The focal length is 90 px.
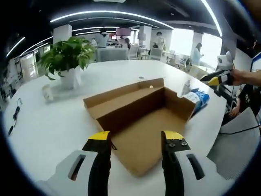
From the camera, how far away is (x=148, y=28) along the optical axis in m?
4.555

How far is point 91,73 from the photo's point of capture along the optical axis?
63.7 cm

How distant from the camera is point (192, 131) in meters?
0.256

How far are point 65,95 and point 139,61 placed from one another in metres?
0.961

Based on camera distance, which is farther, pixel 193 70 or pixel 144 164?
pixel 193 70

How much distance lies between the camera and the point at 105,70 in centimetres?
69.3

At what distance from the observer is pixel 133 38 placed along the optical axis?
4512 millimetres

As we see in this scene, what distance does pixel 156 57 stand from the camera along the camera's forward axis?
270.5cm

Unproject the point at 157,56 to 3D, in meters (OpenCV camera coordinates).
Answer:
(0.793, -1.298, 2.690)

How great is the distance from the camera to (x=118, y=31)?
2.643 meters

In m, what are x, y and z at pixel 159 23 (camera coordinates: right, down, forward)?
(1.591, -4.554, 3.984)

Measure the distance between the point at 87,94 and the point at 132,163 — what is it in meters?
0.370

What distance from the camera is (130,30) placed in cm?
278.6

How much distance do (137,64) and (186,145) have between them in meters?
0.951

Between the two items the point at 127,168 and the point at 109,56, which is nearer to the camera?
the point at 127,168

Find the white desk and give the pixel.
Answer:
(49, 131)

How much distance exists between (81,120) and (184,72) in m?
1.111

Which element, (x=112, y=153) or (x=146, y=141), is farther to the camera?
(x=146, y=141)
